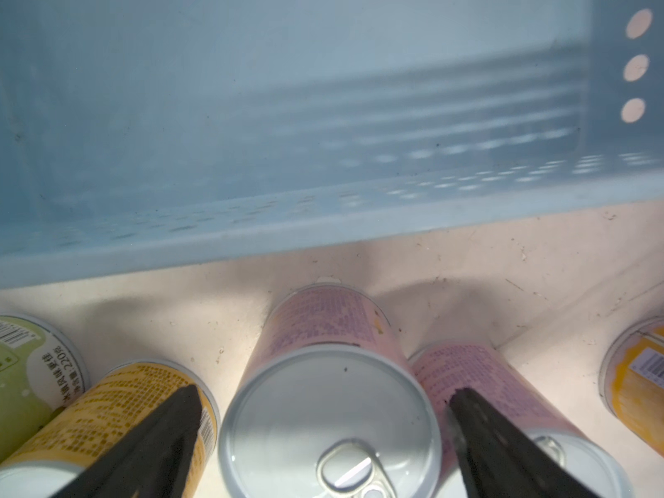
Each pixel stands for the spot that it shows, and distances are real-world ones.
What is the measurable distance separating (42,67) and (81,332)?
122 mm

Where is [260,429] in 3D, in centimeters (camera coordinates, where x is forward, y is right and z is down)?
(9.3, -2.4, 5.6)

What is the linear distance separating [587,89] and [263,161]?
0.511 feet

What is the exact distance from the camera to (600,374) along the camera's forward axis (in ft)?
0.53

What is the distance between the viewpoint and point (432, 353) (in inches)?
5.95

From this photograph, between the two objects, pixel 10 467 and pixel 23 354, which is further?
pixel 23 354

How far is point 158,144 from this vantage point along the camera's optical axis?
131mm

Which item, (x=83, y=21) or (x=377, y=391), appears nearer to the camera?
(x=377, y=391)

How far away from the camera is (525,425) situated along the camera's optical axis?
0.331 ft

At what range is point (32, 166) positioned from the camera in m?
0.13

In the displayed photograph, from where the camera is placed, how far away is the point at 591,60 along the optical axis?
0.13 m

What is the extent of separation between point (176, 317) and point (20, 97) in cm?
11.9

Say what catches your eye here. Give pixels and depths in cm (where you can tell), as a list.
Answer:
- basket (325,232)
- pink can (329,414): 9.4 cm

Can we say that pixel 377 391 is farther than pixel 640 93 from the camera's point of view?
No

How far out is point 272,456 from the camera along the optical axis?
0.312ft

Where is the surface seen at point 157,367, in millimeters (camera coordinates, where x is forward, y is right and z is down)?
(150, -94, 60)

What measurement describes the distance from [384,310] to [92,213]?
15.6 centimetres

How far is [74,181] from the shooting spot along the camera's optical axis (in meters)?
0.13
